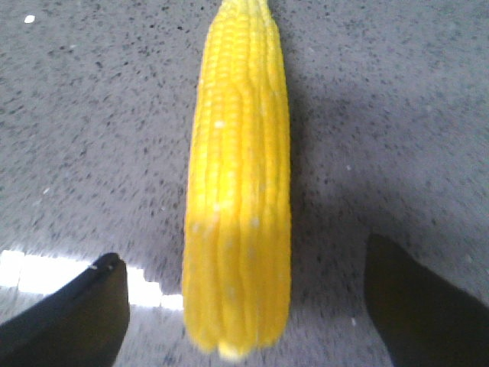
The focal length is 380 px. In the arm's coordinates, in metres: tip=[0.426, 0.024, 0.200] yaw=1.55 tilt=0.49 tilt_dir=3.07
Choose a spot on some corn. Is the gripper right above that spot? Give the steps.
Corn: at (237, 252)
Going straight down, the gripper lands at: (248, 264)
Error right in the image ≈ -0.004 m
Error up in the image ≈ 0.005 m
Image right, in the arm's axes = (cos(yaw), sin(yaw)) = (cos(1.55), sin(1.55)) = (0.021, 1.000)
Image up, in the arm's axes = (-sin(yaw), cos(yaw)) = (-1.000, 0.021)
Move = error right * image right + error up * image up = -0.004 * (0.021, 1.000) + 0.005 * (-1.000, 0.021) = (-0.005, -0.004) m
New position = tip + move = (0.426, 0.024) + (-0.005, -0.004) = (0.421, 0.020) m
Distance to move = sqrt((-0.005)^2 + (-0.004)^2) = 0.006 m
Lined up (within 0.02 m)? 0.006 < 0.02, so yes
